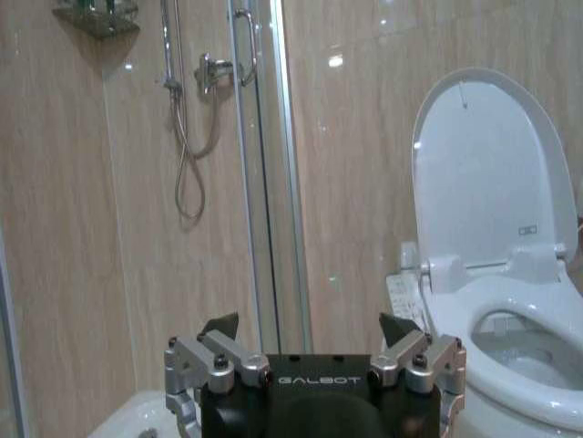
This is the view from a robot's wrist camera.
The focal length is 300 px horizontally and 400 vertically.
Tell me the distance between the camera and the spot at (x=49, y=152). (in inches) Tell me briefly. Answer: Roughly 42.8 in.
Tell me the distance between the camera and the spot at (x=437, y=294). (in inches) Tell me briefly. Answer: Roughly 33.6 in.
Tell me the distance between the camera and the spot at (x=234, y=289). (in inches) Tell me briefly. Answer: Roughly 51.2 in.
Tell me the distance between the camera and the spot at (x=340, y=152). (in inches) Tell me briefly. Answer: Roughly 47.8 in.
Tell me the distance between the camera and the spot at (x=569, y=165). (in inches) Tell me briefly. Answer: Roughly 42.3 in.
Tell me the distance between the camera and the spot at (x=25, y=35). (in inches) Tell me briefly. Answer: Roughly 41.0 in.
Can you estimate how far the spot at (x=407, y=150) is from the spot at (x=234, y=289), in inches? Tell me briefly. Answer: My estimate is 33.0 in.
